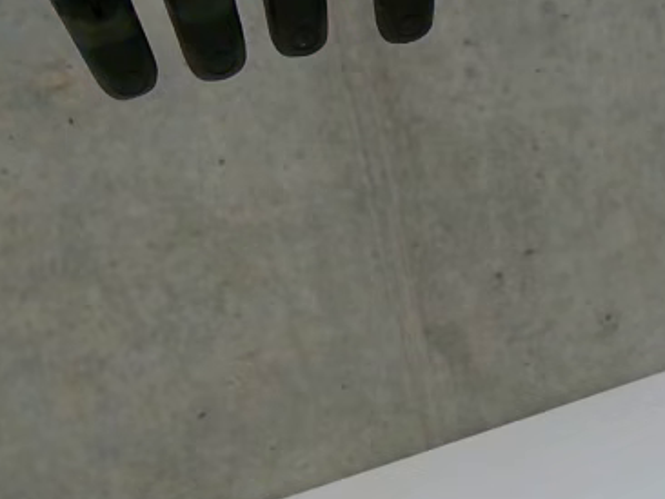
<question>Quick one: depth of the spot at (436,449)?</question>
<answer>It's roughly 0.700 m from the lens.</answer>
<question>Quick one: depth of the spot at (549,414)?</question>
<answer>It's roughly 0.708 m from the lens.</answer>
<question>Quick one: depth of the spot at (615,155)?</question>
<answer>It's roughly 0.716 m from the lens.</answer>
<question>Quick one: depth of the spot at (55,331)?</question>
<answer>It's roughly 0.639 m from the lens.</answer>
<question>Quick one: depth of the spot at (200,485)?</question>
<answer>It's roughly 0.670 m from the lens.</answer>
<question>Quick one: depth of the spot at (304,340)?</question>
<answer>It's roughly 0.676 m from the lens.</answer>
